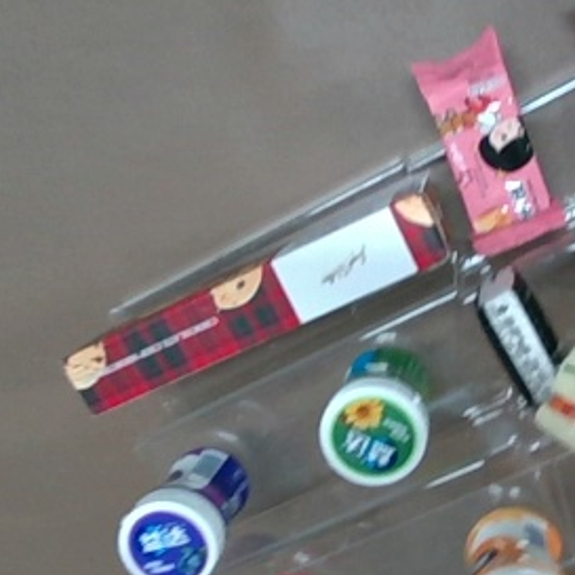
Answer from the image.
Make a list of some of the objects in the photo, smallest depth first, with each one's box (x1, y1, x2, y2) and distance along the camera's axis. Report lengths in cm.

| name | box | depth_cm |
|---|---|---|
| small bottle | [318, 345, 430, 487] | 41.2 |
| small black box | [476, 267, 558, 404] | 41.9 |
| red plaid cookie box | [65, 194, 449, 413] | 45.9 |
| pink snack packet | [413, 27, 564, 255] | 46.8 |

